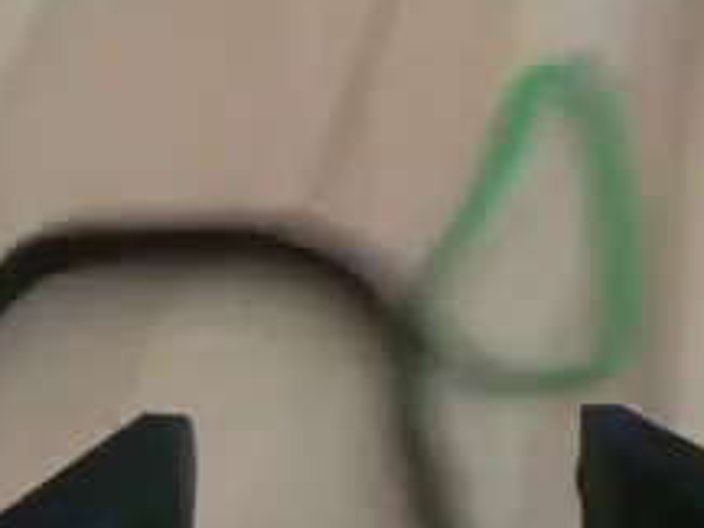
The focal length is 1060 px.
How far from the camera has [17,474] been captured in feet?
0.557

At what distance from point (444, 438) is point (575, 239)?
0.050m

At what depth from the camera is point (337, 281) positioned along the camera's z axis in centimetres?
19.6

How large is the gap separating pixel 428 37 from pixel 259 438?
9.5 centimetres

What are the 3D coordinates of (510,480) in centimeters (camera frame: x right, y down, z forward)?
(2.7, 3.8, 18.7)

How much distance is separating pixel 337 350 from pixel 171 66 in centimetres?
6.7

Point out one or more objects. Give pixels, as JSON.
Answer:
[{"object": "large dark wavy band", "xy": [37, 259]}]

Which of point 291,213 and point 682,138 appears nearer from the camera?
point 291,213

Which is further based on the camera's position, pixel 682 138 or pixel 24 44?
pixel 682 138

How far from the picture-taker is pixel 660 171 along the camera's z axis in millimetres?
222

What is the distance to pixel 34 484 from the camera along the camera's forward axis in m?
0.170

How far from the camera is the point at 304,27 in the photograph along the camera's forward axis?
0.720ft

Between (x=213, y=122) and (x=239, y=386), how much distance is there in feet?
0.178

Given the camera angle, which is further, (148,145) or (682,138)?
(682,138)

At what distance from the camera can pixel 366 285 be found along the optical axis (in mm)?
197

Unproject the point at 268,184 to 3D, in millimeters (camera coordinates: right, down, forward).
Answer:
(-16, -15, 202)

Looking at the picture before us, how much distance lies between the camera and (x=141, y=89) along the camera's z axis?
0.675ft

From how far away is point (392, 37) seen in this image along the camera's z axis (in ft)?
0.732
